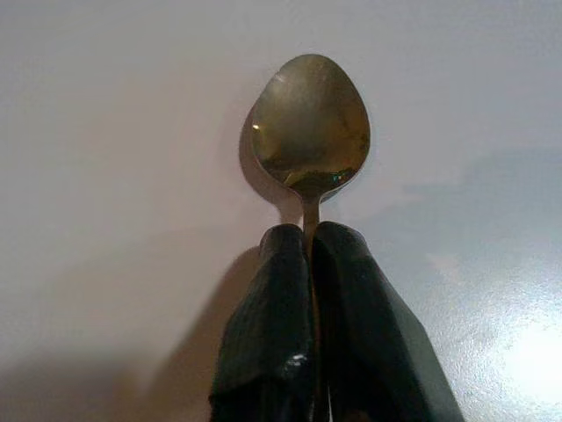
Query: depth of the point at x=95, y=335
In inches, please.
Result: approximately 4.3 in
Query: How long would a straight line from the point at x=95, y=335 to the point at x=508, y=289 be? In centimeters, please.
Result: approximately 12.6 cm
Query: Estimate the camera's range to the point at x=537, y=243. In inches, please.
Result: approximately 4.4 in
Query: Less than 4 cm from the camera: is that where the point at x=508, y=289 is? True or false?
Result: false
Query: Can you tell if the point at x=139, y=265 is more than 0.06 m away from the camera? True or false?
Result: true
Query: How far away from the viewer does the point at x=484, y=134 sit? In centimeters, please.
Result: approximately 12.5 cm
